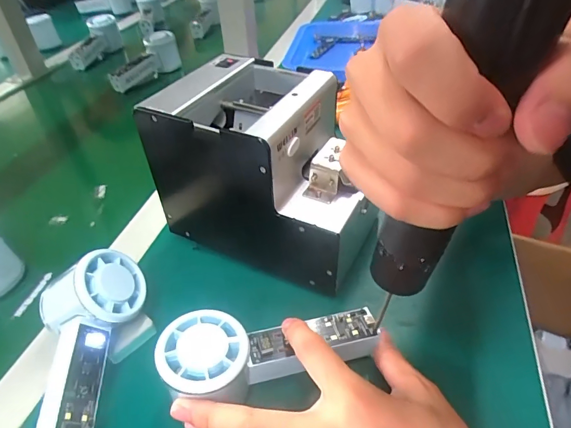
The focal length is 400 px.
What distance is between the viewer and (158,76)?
29.99 inches

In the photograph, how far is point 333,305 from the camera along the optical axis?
342 mm

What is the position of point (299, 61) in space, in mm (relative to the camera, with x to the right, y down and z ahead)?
(26, -289, 748)

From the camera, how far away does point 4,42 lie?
28.25 inches

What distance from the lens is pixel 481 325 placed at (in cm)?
30.6

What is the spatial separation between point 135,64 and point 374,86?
0.66 m

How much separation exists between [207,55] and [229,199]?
2.243 feet

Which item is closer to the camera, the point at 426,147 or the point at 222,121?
the point at 426,147

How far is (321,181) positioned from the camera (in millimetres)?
329

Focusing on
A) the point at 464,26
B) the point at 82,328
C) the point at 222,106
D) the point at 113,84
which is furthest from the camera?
the point at 113,84

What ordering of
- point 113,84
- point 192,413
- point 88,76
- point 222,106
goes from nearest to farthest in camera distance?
point 192,413, point 222,106, point 113,84, point 88,76

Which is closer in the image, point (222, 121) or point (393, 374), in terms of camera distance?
point (393, 374)

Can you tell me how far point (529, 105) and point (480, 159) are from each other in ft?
0.07

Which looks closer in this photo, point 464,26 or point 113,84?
point 464,26

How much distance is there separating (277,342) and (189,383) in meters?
0.07

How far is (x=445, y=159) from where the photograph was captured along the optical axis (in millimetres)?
146

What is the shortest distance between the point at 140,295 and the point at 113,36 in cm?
75.2

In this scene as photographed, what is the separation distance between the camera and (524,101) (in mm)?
132

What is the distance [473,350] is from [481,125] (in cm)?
22.7

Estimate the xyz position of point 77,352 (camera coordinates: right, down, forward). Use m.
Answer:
(-0.142, 0.095, 0.271)

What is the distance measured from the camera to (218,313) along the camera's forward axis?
0.27m

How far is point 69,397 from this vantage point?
10.02 inches

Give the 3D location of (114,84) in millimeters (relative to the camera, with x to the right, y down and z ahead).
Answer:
(-301, -229, 699)
